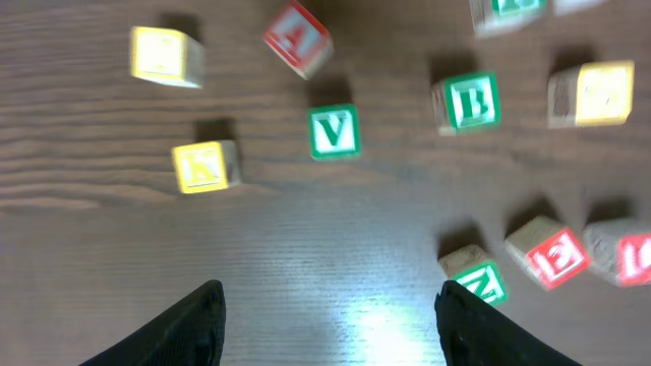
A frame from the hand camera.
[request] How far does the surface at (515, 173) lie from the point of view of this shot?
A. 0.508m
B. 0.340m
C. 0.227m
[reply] C
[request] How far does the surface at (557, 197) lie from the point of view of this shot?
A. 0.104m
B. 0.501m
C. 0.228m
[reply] C
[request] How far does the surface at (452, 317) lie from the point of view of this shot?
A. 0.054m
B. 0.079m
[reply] B
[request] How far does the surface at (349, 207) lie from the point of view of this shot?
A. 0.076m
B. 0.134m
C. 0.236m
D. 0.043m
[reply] C
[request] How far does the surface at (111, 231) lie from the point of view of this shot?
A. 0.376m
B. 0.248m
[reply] B
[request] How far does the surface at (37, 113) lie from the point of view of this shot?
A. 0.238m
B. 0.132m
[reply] A
